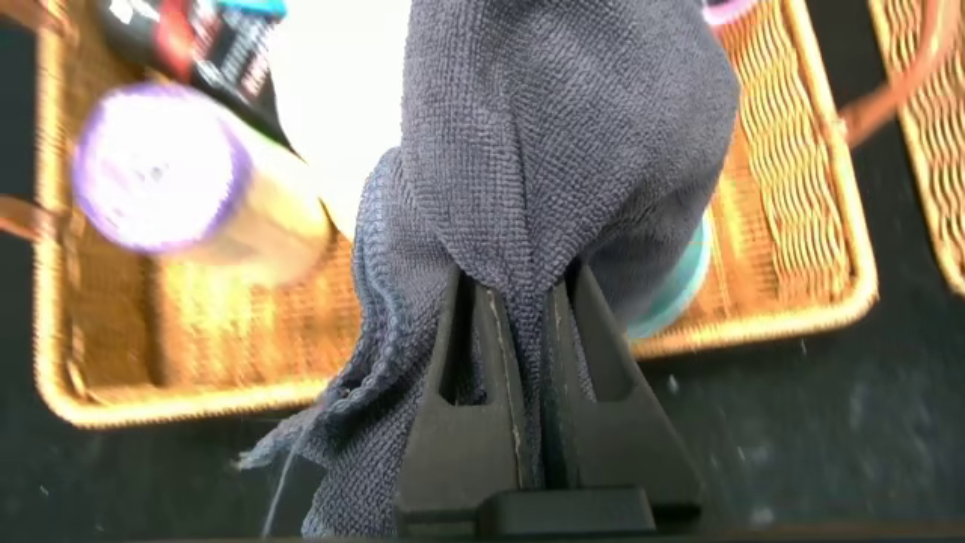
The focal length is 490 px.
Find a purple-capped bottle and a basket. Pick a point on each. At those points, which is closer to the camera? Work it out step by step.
Purple-capped bottle: at (192, 190), depth ≈ 17.6 cm
Basket: at (169, 346), depth ≈ 28.0 cm
Depths: 17.6 < 28.0
Closer: purple-capped bottle
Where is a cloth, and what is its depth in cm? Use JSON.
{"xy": [551, 168], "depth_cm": 10.2}
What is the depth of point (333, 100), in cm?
27.6
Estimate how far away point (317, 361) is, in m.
0.282
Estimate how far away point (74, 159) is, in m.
0.241
